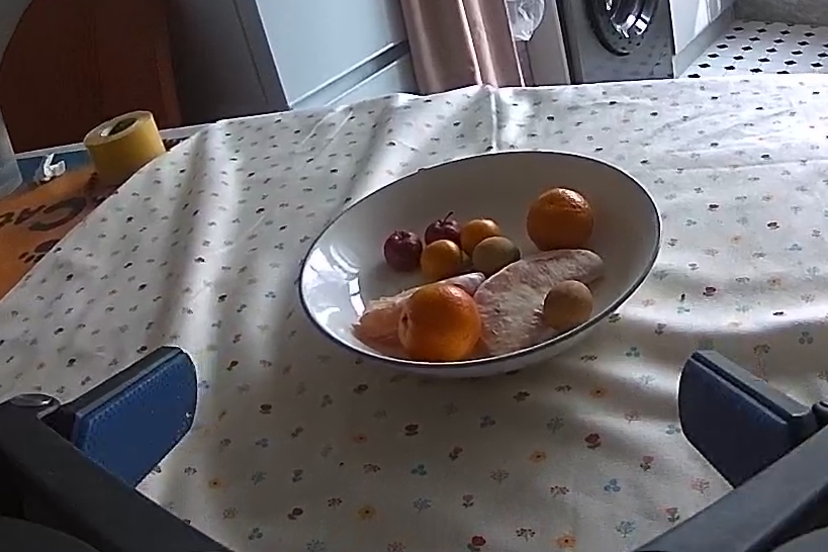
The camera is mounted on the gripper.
If a torch held at the camera lights two identical objects, which ends up lit more strongly, the yellow tape roll or the smaller orange seen at (443,262)?
(A) the smaller orange
(B) the yellow tape roll
-> (A) the smaller orange
If the image is cropped to the columns between its right edge and the large orange seen at (438,330)'s center, is the yellow tape roll's center inside the crop?
(A) yes
(B) no
-> (B) no
Assuming they are the same real size, which would fill less of this camera's frame, the large orange seen at (438,330) or the yellow tape roll?
(A) the yellow tape roll
(B) the large orange
-> (A) the yellow tape roll
Turning the picture 90 degrees anticlockwise into portrait, which half would hold the yellow tape roll, the bottom or top?
(A) top
(B) bottom
-> (B) bottom
